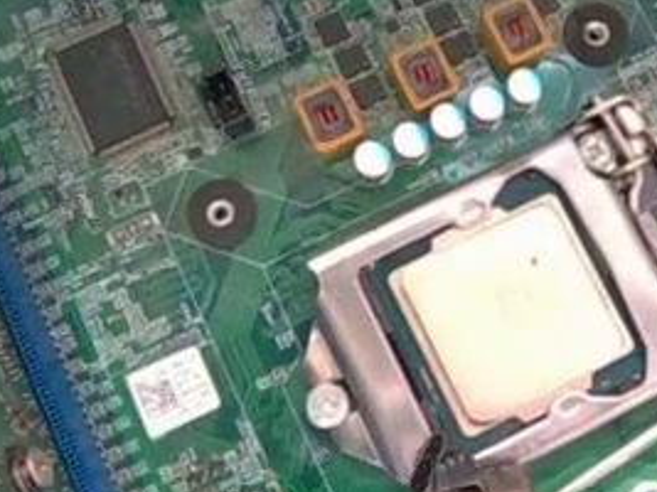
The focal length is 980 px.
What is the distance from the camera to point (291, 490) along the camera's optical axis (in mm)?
172

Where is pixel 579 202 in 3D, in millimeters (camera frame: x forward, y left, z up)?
(167, -44, 8)

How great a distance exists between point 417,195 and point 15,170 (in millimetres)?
71

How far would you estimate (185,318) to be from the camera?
175 mm

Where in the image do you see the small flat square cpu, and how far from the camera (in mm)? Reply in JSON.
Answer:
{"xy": [510, 308], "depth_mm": 165}

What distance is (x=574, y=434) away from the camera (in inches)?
6.50

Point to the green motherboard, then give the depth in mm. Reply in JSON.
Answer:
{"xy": [222, 163], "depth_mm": 176}

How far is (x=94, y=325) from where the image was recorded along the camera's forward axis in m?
0.175

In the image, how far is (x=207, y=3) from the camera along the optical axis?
179mm

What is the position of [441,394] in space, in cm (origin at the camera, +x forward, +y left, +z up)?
(16.6, -1.9, -2.5)

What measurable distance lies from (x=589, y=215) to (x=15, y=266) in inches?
3.91

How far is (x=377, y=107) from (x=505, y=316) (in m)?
0.043

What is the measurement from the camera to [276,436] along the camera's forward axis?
172 millimetres

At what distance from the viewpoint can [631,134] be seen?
0.555ft

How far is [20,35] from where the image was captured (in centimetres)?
18.0
